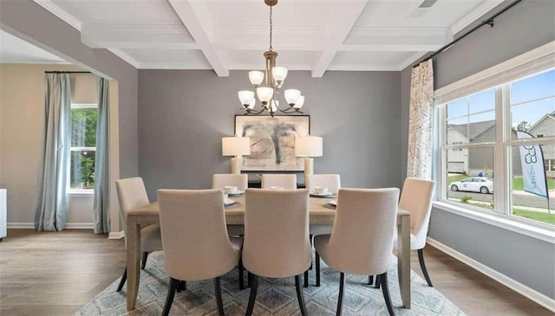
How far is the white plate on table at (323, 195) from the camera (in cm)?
248.8
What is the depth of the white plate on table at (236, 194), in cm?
258.3
